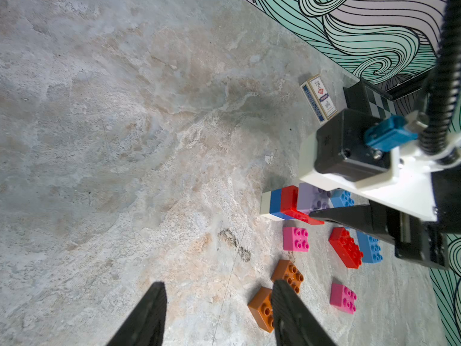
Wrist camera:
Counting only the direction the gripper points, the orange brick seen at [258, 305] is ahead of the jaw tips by 0.088 meters.
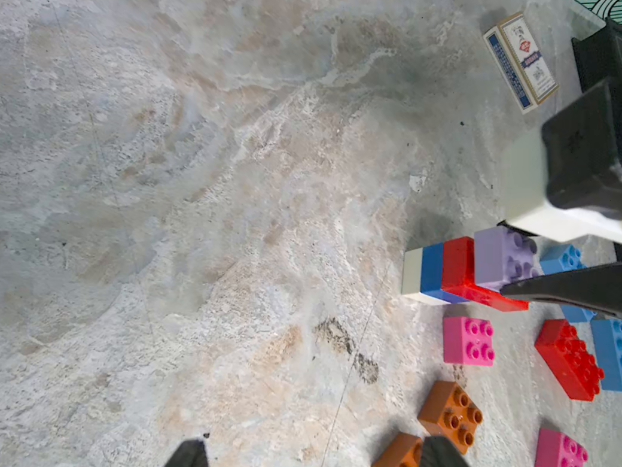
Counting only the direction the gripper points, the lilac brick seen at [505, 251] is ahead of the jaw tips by 0.149 meters.
